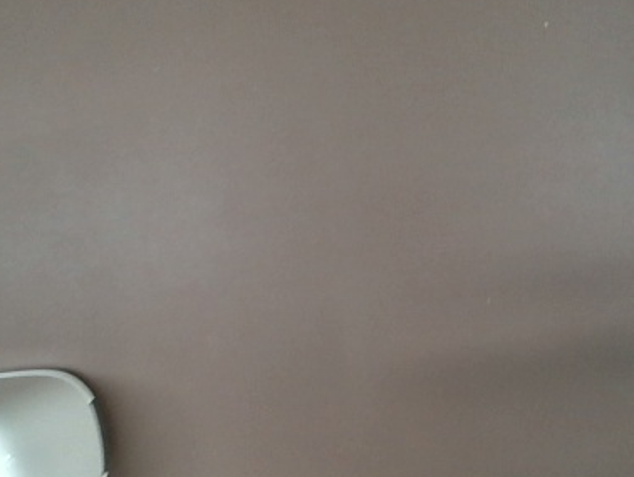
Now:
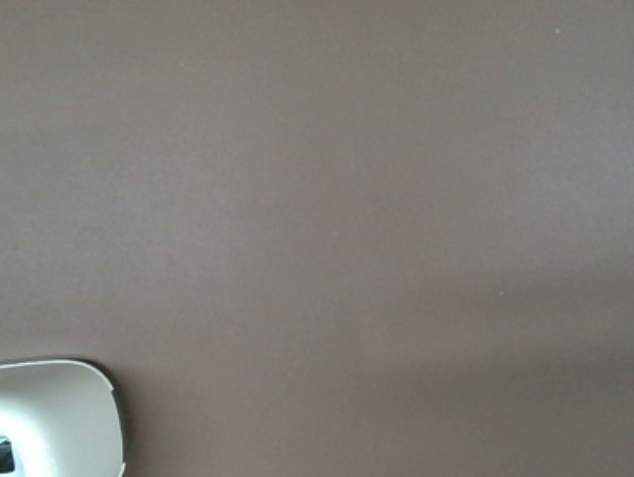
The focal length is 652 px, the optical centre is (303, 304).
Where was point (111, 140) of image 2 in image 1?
[87, 148]
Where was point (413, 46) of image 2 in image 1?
[393, 44]
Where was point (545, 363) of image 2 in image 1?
[535, 372]
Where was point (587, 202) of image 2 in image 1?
[578, 204]
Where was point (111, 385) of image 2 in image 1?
[91, 396]
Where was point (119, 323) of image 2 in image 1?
[99, 333]
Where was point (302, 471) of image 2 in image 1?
out of view
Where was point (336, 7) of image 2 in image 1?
[313, 6]
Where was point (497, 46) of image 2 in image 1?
[481, 42]
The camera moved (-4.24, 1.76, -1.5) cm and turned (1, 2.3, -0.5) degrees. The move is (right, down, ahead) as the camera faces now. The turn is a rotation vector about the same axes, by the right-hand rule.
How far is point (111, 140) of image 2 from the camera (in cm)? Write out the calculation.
In image 1: (87, 148)
Lens distortion: small
Without the rotation = (87, 148) rotated by (-1, -2.3, 0.5) degrees = (60, 156)
Parallax in x = 60 − 111 = -51 px
Pixels from centre = 60 − 303 = -243 px
Depth = (focal length × move right − pixels from centre × move ahead) ÷ parallax = (652 × (-4.24) − (-243) × (-1.5)) ÷ (-51) = (-2764.48 − 364.5) ÷ (-51) = -3128.98 ÷ (-51) = 61.4 cm
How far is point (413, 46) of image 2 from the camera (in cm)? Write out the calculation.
In image 1: (393, 44)
Lens distortion: small
Without the rotation = (393, 44) rotated by (-1, -2.3, 0.5) degrees = (368, 59)
Parallax in x = 368 − 413 = -45 px
Pixels from centre = 368 − 303 = 65 px
Depth = (focal length × move right − pixels from centre × move ahead) ÷ parallax = (652 × (-4.24) − 65 × (-1.5)) ÷ (-45) = (-2764.48 − (-97.5)) ÷ (-45) = -2666.98 ÷ (-45) = 59.3 cm
